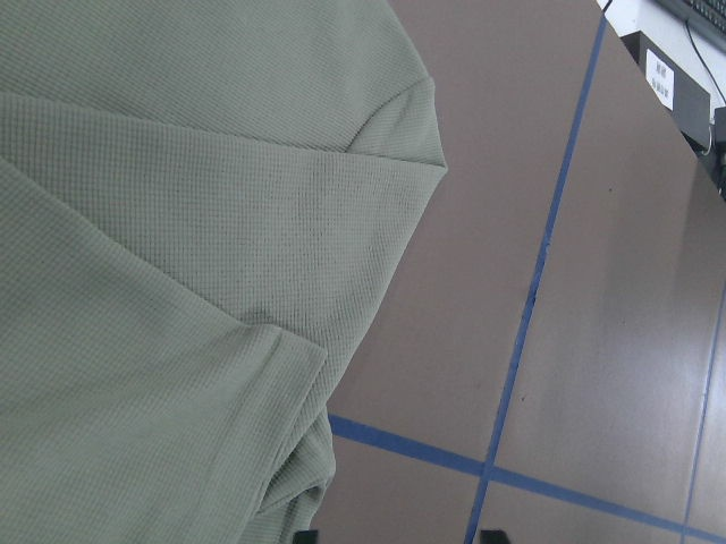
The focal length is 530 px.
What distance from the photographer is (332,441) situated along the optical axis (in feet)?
0.94

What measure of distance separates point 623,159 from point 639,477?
1.042 ft

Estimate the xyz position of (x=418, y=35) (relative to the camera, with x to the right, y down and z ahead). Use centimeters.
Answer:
(3.3, -14.7, 32.4)

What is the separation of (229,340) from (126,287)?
51 mm

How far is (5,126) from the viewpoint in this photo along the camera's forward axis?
7.39 inches

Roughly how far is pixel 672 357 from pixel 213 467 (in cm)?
53.1

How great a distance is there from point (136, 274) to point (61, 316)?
3.2 centimetres

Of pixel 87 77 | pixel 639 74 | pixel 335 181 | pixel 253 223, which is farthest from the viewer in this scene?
pixel 639 74

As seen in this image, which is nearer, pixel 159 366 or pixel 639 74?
pixel 159 366

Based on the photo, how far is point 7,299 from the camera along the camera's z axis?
0.19m

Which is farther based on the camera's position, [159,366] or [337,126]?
[337,126]

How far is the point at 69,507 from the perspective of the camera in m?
0.20

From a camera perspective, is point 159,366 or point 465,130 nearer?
point 159,366

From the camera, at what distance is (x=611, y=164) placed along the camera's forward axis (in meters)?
0.48

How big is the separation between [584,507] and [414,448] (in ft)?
0.76

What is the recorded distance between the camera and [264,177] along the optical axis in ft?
0.84

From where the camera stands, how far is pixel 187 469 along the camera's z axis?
0.755 feet

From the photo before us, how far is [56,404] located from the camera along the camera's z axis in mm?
198

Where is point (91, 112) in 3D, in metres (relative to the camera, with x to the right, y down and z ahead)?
(-0.106, -0.063, 0.206)

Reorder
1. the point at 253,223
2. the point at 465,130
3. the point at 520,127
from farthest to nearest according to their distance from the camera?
the point at 520,127
the point at 465,130
the point at 253,223

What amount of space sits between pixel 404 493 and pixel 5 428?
216 mm

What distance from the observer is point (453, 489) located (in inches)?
13.70

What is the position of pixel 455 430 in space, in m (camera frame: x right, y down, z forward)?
(0.061, 0.103, 0.349)
